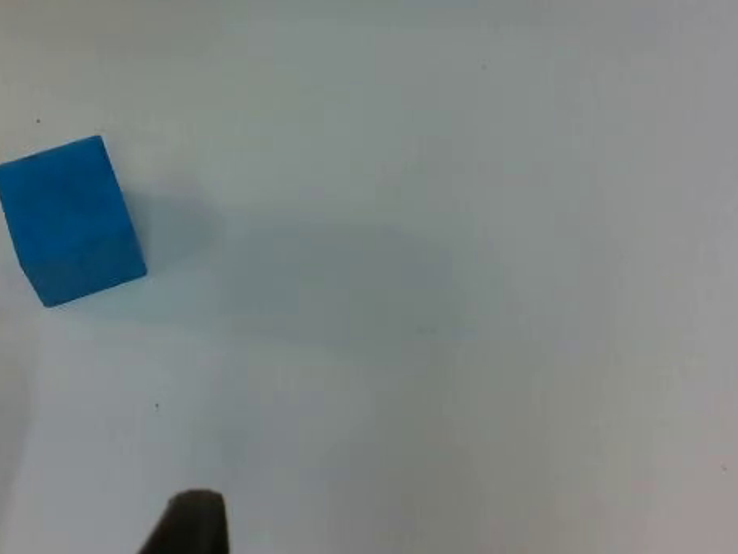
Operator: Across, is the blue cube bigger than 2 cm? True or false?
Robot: true
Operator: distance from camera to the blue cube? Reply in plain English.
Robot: Somewhere near 40.3 cm.
